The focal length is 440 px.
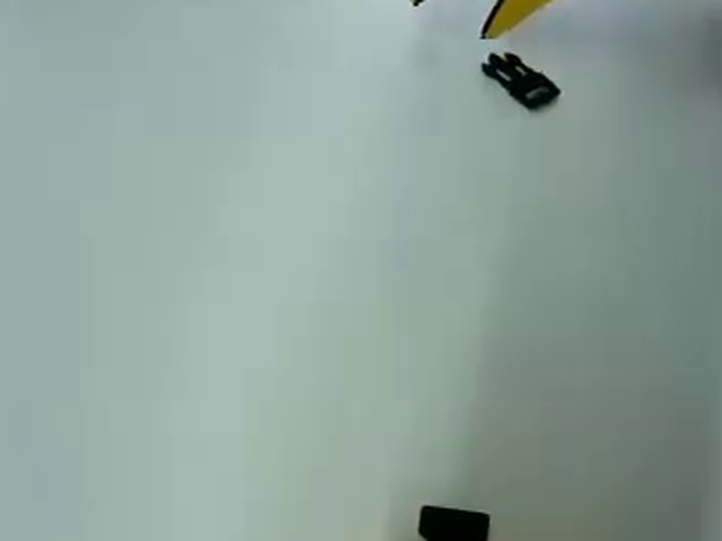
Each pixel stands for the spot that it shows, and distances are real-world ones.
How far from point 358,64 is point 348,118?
3.3 centimetres

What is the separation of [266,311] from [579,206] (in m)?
0.12

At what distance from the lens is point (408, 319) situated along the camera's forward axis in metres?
0.14

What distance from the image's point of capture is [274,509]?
0.12 metres

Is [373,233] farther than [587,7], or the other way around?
[587,7]

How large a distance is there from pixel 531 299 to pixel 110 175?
179 millimetres

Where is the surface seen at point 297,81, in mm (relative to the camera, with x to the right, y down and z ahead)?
(-30, -83, 176)

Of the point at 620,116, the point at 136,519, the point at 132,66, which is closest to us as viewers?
the point at 136,519

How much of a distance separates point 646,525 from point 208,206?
0.638ft

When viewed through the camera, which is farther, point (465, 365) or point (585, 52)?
point (585, 52)

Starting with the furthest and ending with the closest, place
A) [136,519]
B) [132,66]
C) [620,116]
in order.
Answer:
1. [132,66]
2. [620,116]
3. [136,519]

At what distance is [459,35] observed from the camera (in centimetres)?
18.4

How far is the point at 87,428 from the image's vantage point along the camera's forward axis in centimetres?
13.0

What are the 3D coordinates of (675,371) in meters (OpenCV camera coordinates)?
(0.112, 0.032, 0.123)

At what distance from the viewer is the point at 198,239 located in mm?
152

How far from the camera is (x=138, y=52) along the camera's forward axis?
19.9cm

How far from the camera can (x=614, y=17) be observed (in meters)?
0.20

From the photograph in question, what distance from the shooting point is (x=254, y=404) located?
0.13 metres

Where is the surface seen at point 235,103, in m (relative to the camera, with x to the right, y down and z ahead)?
(-0.055, -0.073, 0.174)

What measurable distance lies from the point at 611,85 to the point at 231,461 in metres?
0.22

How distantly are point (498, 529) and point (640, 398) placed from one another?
6.7 cm

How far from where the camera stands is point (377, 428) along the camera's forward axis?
0.12 meters

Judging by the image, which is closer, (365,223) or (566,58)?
(365,223)
